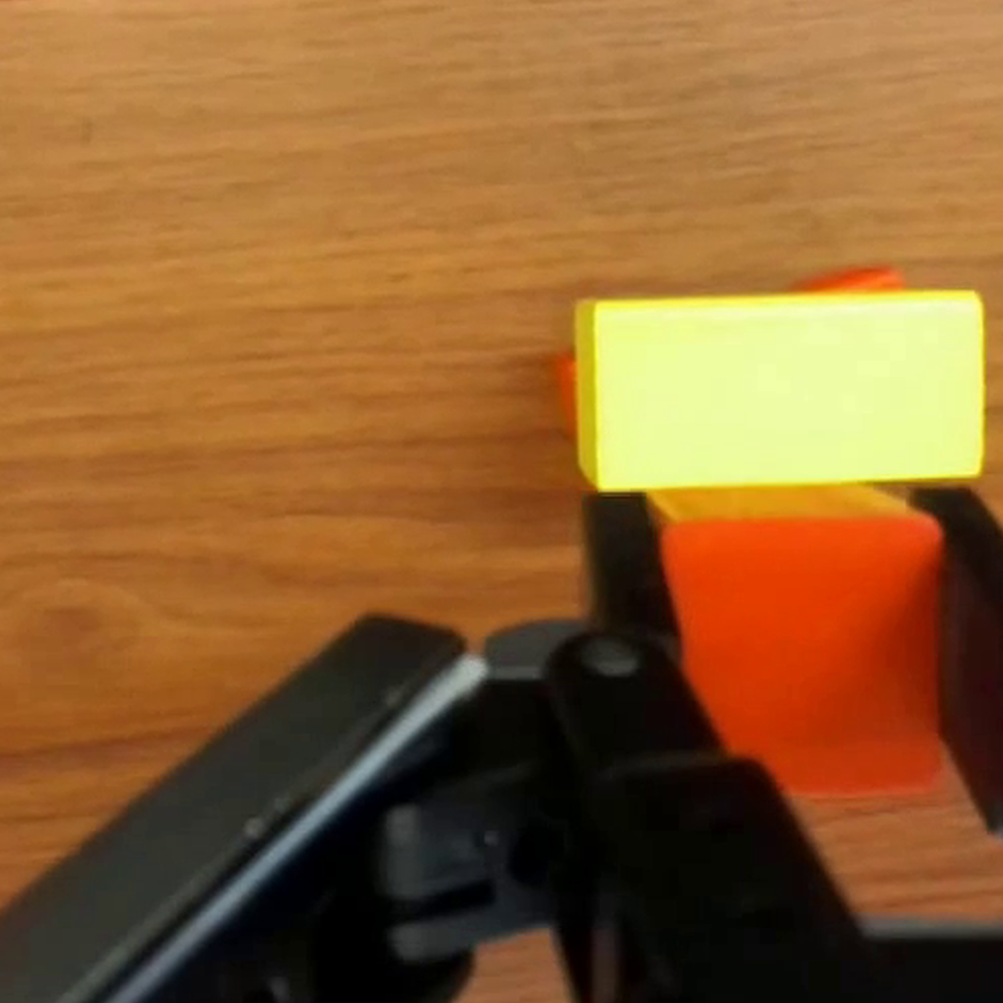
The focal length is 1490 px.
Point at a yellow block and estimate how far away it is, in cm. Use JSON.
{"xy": [785, 392], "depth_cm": 18.5}
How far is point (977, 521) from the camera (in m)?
0.158
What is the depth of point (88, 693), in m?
0.283
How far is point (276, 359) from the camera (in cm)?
28.2
